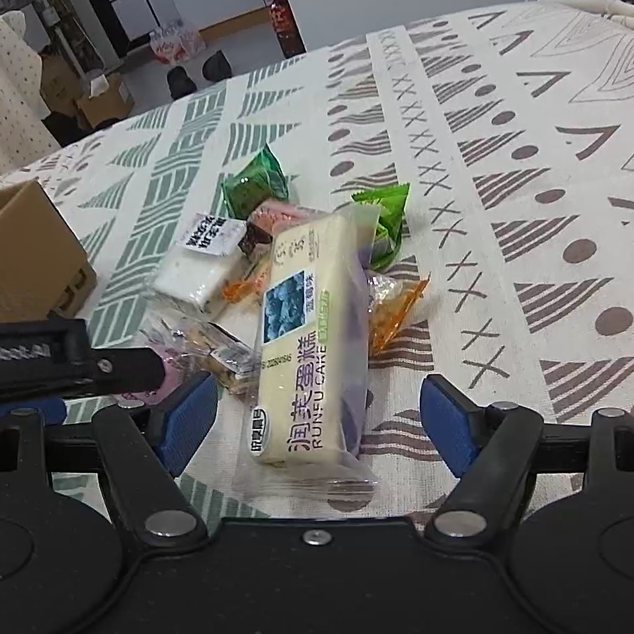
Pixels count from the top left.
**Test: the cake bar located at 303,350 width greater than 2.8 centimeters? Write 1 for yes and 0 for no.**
1

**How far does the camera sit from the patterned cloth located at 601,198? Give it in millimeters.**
About 238 millimeters

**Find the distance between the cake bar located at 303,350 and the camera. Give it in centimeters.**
About 19 centimeters

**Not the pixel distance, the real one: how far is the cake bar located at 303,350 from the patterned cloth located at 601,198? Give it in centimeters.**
About 18 centimeters

